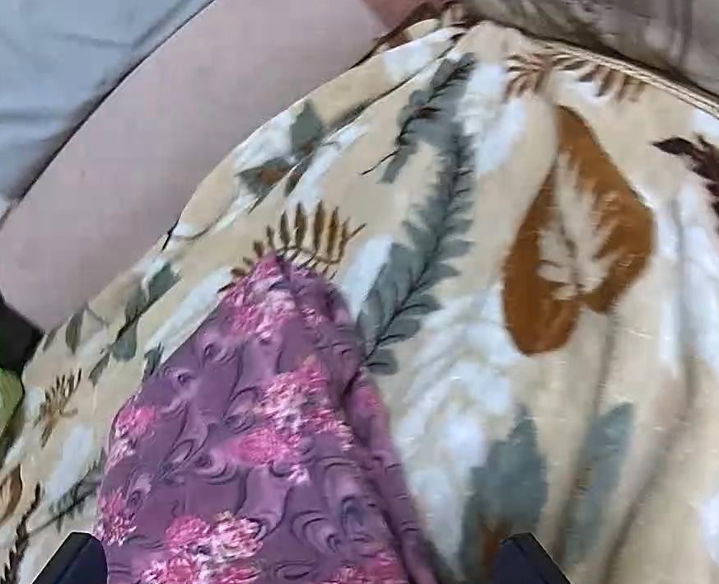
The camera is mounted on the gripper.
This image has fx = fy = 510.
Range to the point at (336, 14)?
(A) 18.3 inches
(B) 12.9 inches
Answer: A
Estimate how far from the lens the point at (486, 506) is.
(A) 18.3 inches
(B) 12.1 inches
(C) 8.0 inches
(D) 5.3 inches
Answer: C
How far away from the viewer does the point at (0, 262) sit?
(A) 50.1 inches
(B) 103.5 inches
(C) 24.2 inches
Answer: C
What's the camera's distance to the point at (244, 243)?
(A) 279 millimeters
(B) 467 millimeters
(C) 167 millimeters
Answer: B
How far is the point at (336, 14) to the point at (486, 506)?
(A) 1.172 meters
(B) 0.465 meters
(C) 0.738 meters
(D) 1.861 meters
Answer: B
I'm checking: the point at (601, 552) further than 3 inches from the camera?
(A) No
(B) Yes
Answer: B
